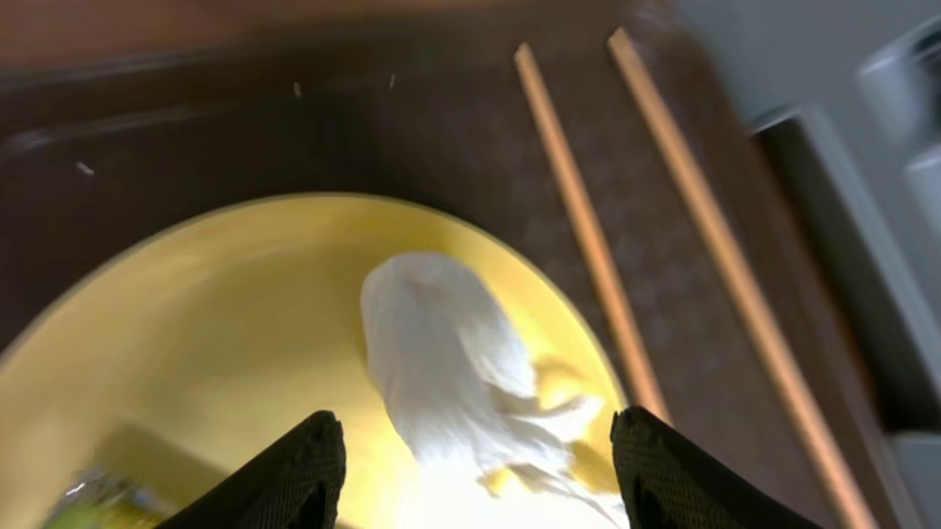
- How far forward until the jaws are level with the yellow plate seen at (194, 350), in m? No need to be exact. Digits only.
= 0.05
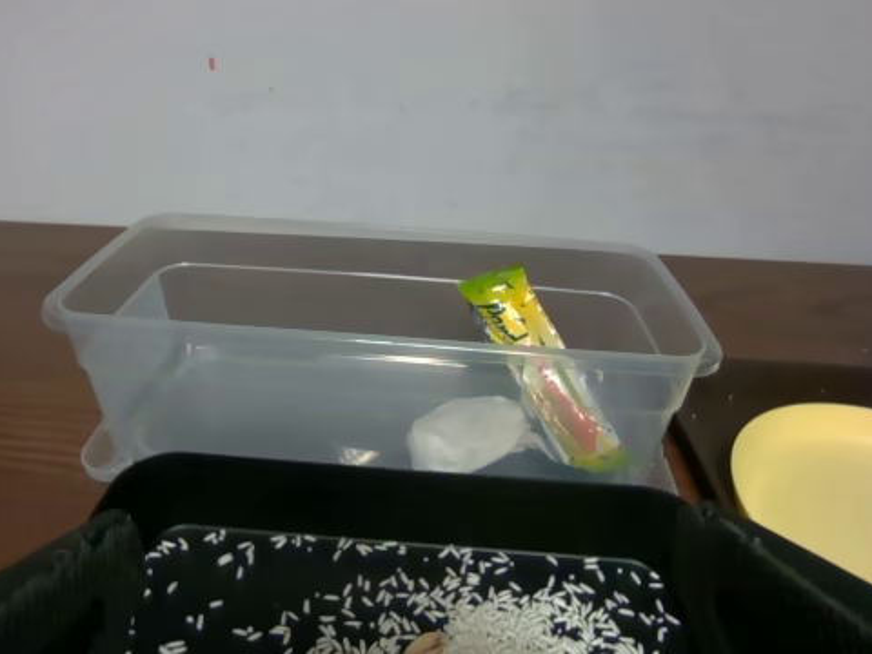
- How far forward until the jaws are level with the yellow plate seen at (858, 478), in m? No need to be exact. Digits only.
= 0.19
